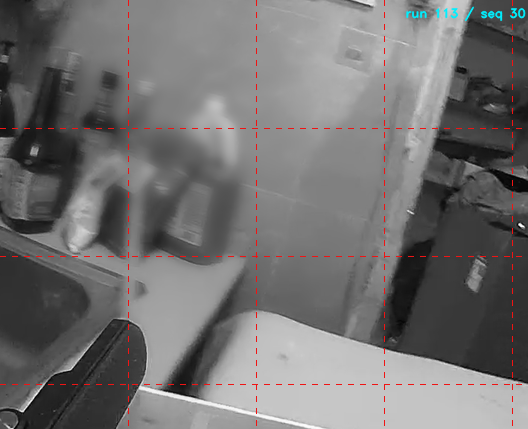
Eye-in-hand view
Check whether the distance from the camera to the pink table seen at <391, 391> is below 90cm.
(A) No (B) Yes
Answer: (B)
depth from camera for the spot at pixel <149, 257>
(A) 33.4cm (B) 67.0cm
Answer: (B)
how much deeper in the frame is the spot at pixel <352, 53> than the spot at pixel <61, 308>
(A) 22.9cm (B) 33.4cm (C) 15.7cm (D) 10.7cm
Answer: (C)
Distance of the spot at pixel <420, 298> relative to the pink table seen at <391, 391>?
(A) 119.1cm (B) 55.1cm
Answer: (A)
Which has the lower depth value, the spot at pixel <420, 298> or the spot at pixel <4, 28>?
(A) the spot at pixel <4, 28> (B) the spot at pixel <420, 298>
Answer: (A)
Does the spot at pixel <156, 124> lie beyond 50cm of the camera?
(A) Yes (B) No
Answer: (A)
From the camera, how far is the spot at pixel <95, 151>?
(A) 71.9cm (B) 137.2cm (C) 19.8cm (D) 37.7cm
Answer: (A)
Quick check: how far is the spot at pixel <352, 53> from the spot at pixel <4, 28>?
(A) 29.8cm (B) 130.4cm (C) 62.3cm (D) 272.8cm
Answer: (C)
